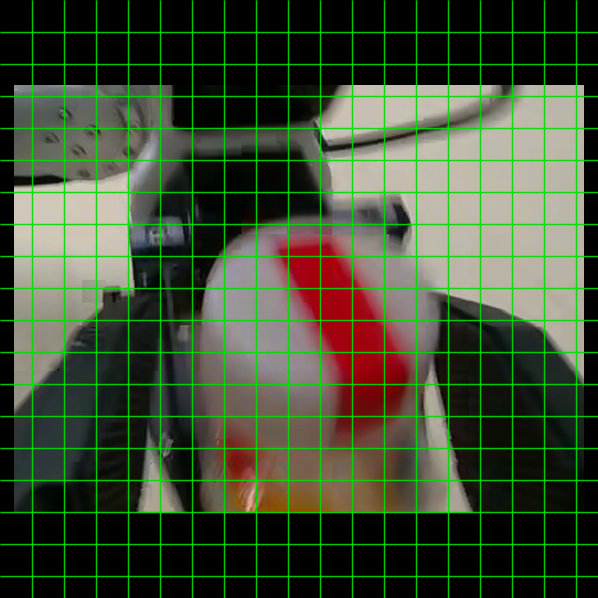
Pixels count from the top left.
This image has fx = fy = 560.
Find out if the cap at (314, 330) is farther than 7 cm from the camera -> yep
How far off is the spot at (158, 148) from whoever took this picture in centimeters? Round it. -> about 15 cm
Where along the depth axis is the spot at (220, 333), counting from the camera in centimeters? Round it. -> about 9 cm
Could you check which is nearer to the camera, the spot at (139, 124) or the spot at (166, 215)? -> the spot at (166, 215)
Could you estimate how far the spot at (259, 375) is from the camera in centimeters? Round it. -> about 9 cm
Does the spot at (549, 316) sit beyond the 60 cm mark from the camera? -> nope
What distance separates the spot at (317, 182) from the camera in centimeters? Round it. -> about 16 cm
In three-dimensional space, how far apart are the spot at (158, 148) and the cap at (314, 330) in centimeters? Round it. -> about 9 cm
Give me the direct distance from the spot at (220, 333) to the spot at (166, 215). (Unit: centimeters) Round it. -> about 7 cm
